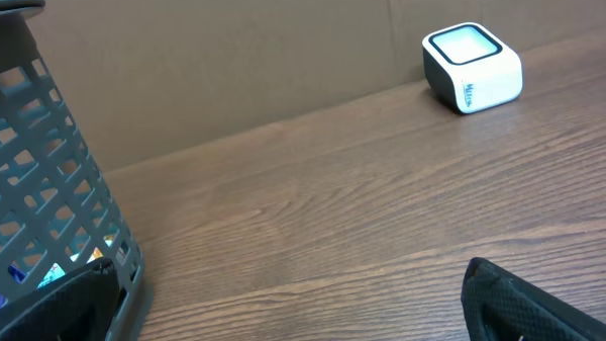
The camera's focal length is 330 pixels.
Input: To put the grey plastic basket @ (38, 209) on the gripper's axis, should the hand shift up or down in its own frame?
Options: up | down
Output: down
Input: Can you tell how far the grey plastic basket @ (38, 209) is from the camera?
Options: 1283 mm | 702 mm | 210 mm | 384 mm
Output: 210 mm
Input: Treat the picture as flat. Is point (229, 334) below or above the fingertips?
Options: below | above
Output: below
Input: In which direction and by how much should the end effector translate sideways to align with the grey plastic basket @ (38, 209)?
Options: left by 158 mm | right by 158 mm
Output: left by 158 mm
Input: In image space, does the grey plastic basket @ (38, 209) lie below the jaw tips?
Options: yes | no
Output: no
